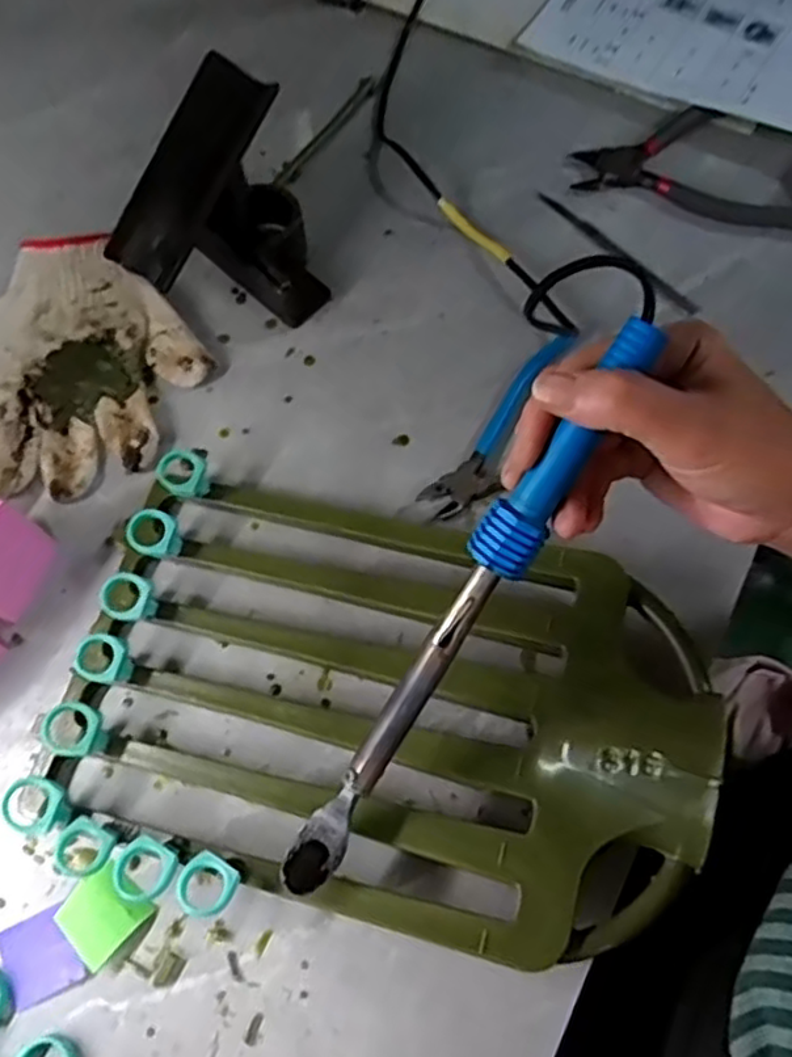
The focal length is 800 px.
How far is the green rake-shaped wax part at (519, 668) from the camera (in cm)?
40.4
